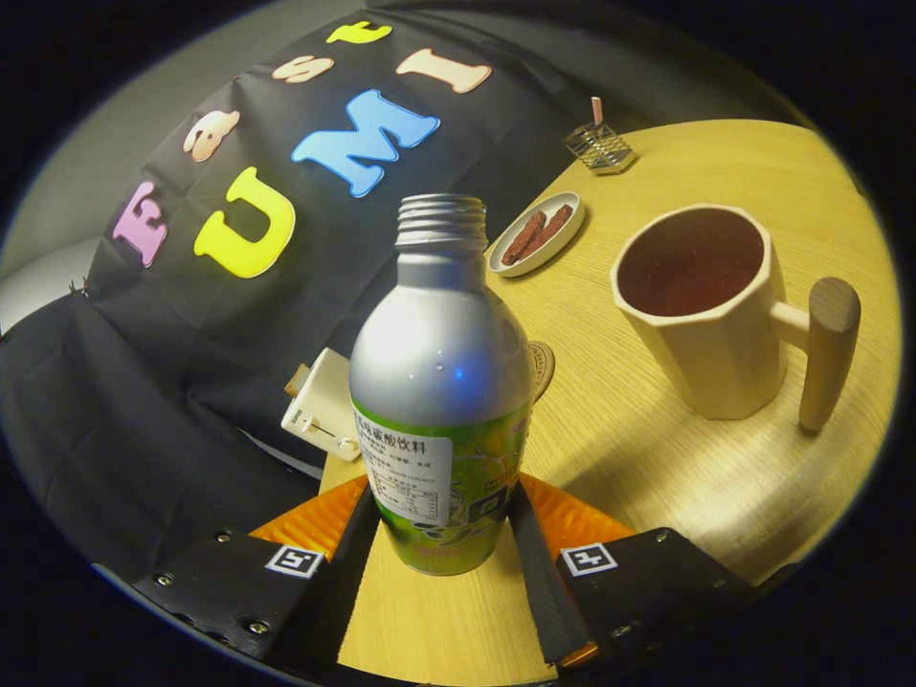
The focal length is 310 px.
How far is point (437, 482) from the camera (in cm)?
9.4
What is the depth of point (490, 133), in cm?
60.9
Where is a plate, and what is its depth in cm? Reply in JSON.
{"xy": [566, 197], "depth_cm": 47.6}
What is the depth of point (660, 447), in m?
0.17
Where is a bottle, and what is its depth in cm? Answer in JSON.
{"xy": [442, 398], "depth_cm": 8.2}
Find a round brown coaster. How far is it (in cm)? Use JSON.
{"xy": [545, 358], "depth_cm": 33.3}
